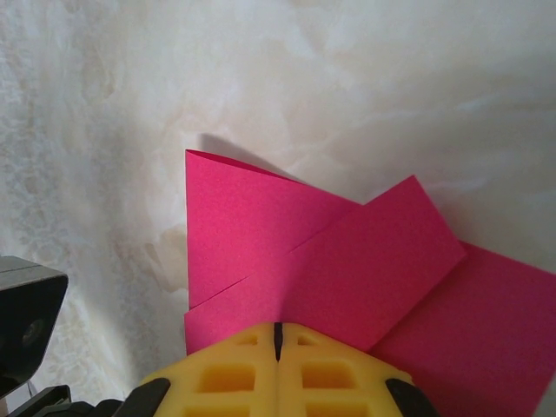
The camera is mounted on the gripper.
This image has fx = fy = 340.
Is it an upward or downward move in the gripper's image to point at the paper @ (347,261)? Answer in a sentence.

The gripper, to aim squarely at the paper @ (347,261), must move in the image up.

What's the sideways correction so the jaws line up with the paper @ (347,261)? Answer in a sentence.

The arm's lateral step to align the jaws with the paper @ (347,261) is 1.4 cm to the right.

